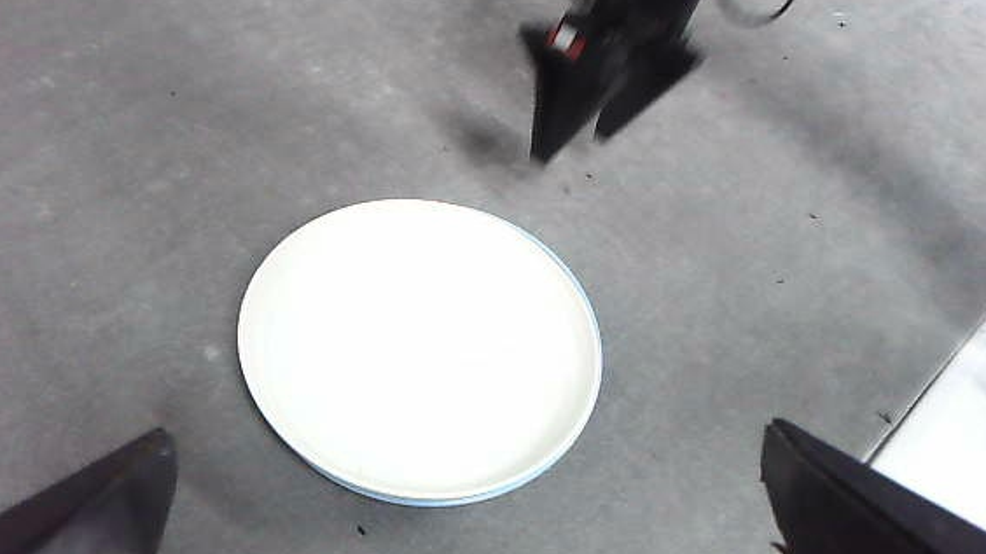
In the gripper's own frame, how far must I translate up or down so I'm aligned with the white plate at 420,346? down by 14.8cm
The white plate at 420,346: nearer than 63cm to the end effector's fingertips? yes
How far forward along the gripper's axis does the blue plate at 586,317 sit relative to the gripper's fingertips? 34.2cm
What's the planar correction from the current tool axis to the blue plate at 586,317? right by 6.9cm, down by 13.6cm
